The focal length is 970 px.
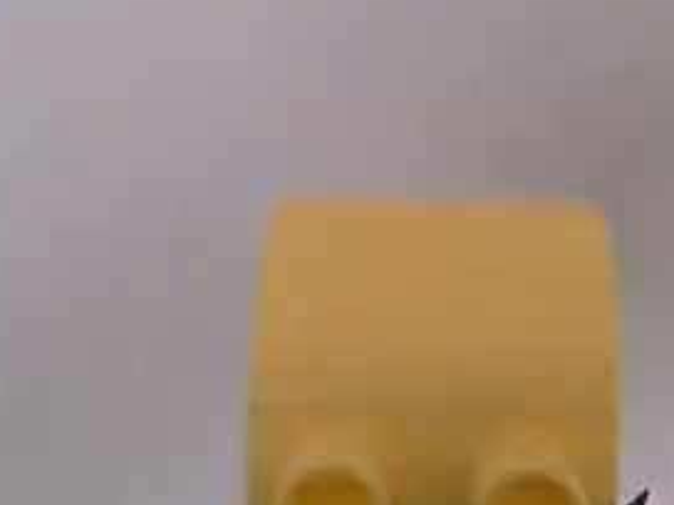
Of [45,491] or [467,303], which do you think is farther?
[45,491]

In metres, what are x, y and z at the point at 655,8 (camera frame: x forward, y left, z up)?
(0.181, -0.062, 0.047)

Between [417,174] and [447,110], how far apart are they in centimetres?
1.4

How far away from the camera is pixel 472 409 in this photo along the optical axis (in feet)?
0.27

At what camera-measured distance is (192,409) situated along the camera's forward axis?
0.22m

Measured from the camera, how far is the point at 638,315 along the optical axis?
0.614 ft

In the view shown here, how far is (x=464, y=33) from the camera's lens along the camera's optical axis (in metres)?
0.19

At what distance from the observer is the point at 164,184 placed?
0.705ft

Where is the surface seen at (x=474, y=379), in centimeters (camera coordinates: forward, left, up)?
(8.1, -1.2, -1.1)

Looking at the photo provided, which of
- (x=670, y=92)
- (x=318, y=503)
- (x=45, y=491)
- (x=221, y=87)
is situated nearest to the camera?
(x=318, y=503)

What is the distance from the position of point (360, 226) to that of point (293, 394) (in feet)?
0.06

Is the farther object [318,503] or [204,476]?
[204,476]

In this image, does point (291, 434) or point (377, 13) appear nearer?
point (291, 434)

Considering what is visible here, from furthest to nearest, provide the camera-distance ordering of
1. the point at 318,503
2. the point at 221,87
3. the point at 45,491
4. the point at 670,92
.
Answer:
the point at 45,491, the point at 221,87, the point at 670,92, the point at 318,503

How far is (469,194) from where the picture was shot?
195mm

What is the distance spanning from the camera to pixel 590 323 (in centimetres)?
8.3

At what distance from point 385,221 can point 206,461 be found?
13.6 centimetres

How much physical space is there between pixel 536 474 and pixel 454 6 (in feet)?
0.44

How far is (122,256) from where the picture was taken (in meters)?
0.22

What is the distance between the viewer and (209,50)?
0.687ft

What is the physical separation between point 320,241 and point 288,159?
4.53 inches

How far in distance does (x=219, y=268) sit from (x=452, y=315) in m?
0.13

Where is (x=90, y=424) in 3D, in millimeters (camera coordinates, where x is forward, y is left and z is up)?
(225, 55, -39)
